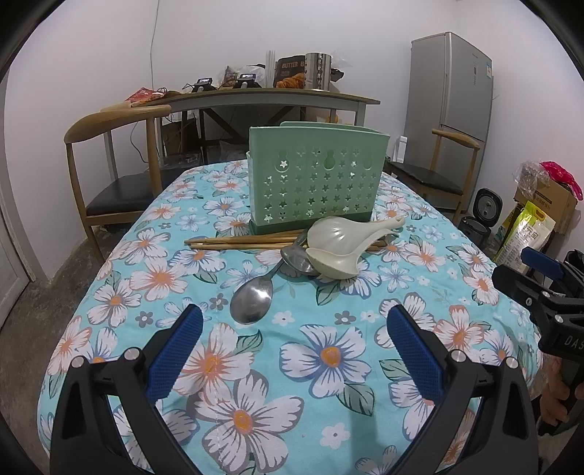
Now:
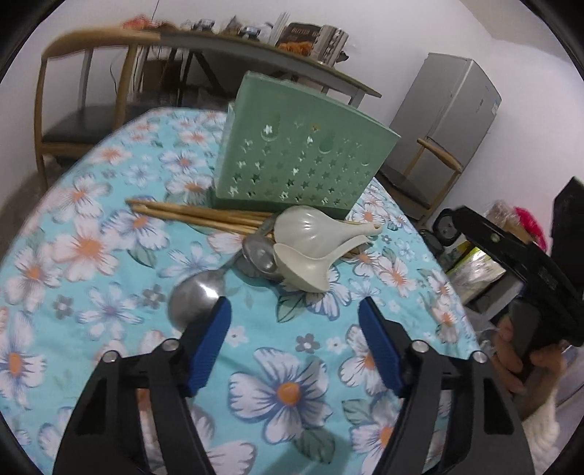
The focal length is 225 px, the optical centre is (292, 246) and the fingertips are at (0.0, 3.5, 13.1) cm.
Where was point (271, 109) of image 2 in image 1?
[277, 148]
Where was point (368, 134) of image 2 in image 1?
[361, 143]
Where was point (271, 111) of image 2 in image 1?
[277, 150]
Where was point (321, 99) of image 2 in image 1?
[313, 128]
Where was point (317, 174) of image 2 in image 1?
[330, 188]
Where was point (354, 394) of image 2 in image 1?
[391, 355]
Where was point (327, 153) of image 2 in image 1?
[333, 169]
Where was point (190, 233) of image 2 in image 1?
[241, 255]
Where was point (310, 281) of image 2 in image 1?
[340, 269]
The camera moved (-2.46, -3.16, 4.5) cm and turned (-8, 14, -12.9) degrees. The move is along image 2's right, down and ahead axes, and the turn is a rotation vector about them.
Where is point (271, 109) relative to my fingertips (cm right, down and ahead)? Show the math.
In image 1: (277, 148)
Lens distortion: too large to triangulate
Depth by eye ≈ 15.5 cm
Right of the camera ≈ -1.7 cm
Down from the camera ≈ -10.9 cm
From the fingertips = (right, down, depth) − fingertips = (-1.7, -10.9, 15.5) − (0.0, 3.5, 13.1) = (-1.7, -14.4, 2.4) cm
Between the fingers? no
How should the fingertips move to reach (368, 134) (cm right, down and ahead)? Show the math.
In image 1: (361, 143)
Lens distortion: noticeable, but triangulation still works here
Corrected for the turn = (361, 143) rotated by (8, -14, 12.9) degrees = (332, 122)
Disparity in x = 332 − 368 = -36 px
Pixels from centre = 332 − 292 = 40 px
Depth = (focal length × move right − pixels from centre × move ahead) ÷ disparity = (225 × (-2.46) − 40 × 4.5) ÷ (-36) = (-553.5 − 180) ÷ (-36) = -733.5 ÷ (-36) = 20.4 cm
Right of the camera ≈ 7.9 cm
Down from the camera ≈ -11.6 cm
From the fingertips = (right, down, depth) − fingertips = (7.9, -11.6, 20.4) − (0.0, 3.5, 13.1) = (7.9, -15.1, 7.3) cm
Between the fingers? no
